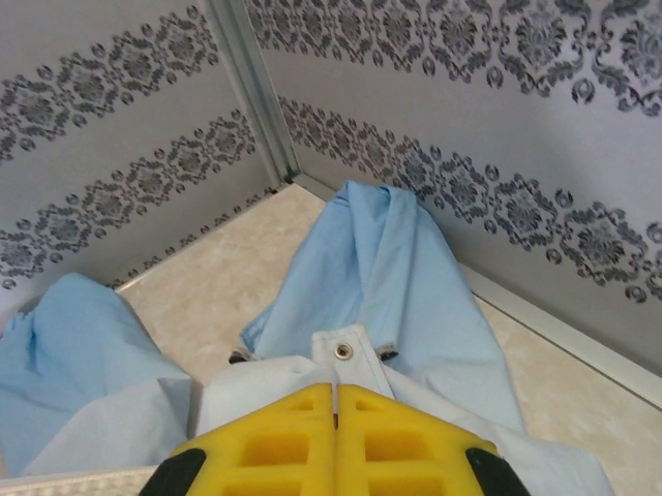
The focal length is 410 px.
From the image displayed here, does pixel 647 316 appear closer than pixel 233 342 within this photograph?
Yes

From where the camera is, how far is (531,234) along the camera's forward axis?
0.323 metres

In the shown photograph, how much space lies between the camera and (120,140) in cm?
50.2

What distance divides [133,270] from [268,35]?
36.7cm

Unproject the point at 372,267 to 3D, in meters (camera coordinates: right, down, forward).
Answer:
(0.036, 0.013, 0.348)

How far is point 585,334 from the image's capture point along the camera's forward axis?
334 millimetres

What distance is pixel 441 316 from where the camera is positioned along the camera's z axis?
330 millimetres

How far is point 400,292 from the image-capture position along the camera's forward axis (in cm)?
33.1

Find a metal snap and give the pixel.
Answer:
(342, 352)

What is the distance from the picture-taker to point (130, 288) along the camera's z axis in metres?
0.499

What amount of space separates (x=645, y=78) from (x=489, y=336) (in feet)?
0.633

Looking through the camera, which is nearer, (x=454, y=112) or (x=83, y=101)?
(x=454, y=112)

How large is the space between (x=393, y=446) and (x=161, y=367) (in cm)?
34.0

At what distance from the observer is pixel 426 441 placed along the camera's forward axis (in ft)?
0.222

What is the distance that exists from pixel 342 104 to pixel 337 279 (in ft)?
0.643

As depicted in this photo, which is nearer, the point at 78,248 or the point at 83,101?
the point at 83,101

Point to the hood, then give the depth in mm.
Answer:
[383, 259], 346 mm

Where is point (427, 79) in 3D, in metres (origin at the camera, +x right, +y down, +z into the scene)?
(0.076, -0.137, 0.320)

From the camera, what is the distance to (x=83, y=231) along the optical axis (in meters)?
0.522
